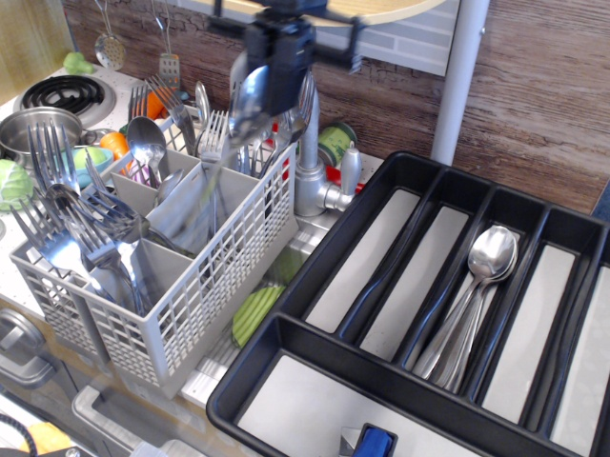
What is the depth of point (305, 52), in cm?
34.4
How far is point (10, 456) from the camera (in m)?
0.260
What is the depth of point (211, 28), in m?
0.363
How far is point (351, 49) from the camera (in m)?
0.335
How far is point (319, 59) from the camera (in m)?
0.342
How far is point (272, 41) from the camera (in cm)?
35.0
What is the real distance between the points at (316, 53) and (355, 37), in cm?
2.5
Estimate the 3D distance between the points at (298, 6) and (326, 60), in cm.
3.4
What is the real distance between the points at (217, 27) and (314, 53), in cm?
6.7
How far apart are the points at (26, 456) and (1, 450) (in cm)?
1.2
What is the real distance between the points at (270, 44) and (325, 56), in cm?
3.7
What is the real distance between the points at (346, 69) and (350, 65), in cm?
0.3
